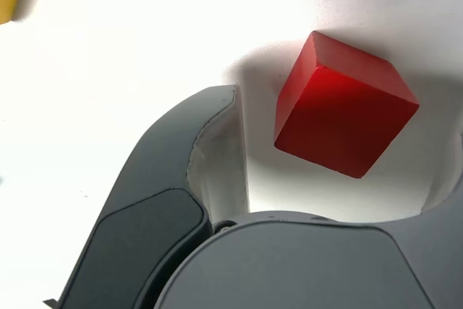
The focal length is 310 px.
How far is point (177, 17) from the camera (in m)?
0.147
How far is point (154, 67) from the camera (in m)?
0.163
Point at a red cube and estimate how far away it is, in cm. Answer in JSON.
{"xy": [344, 104], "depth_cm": 11.3}
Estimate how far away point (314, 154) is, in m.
0.126
